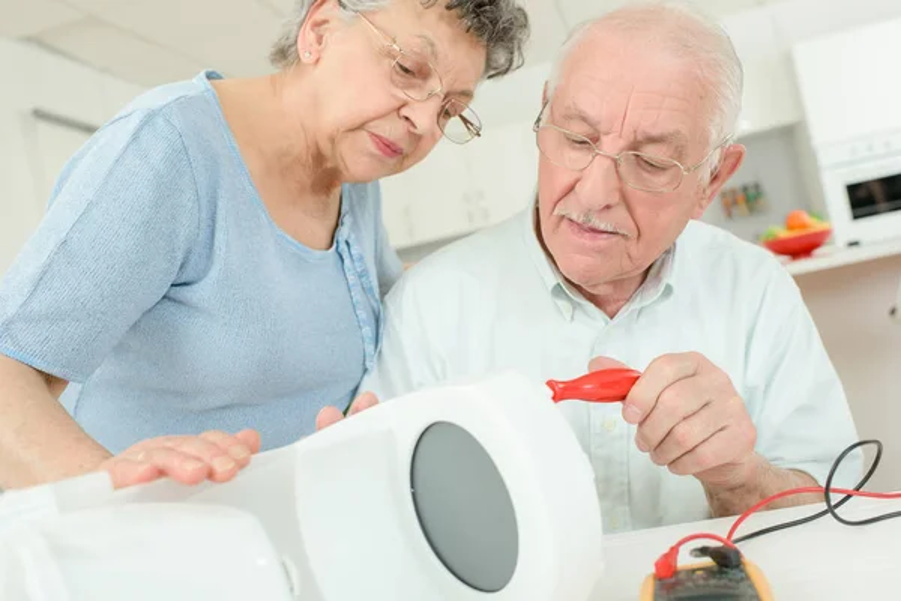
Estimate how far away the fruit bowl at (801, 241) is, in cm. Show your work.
Endpoints: (763, 245), (831, 233)
Real size ~ 18.3 cm
Apparent size = sqrt((831 - 763)**2 + (245 - 233)**2) = 69 px
Focal length ~ 770 px
Depth = focal length * real size / apparent size = 770 * 18.3 / 69 = 204.2 cm
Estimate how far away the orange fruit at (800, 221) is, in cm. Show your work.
Endpoints: (784, 223), (815, 221)
Real size ~ 9.5 cm
Apparent size = sqrt((815 - 784)**2 + (223 - 221)**2) = 31 px
Depth = focal length * real size / apparent size = 770 * 9.5 / 31 = 236.0 cm
